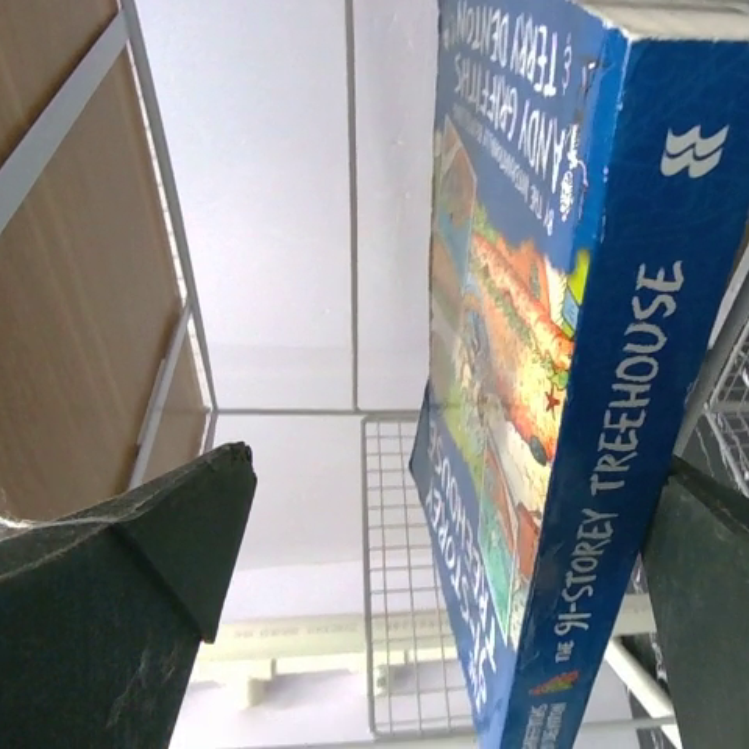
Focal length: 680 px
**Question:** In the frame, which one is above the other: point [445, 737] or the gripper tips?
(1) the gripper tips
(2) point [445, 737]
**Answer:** 1

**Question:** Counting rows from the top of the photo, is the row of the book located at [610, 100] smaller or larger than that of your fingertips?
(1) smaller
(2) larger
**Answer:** 1

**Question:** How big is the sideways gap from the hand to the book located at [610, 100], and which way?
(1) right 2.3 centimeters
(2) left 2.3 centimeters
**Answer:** 1

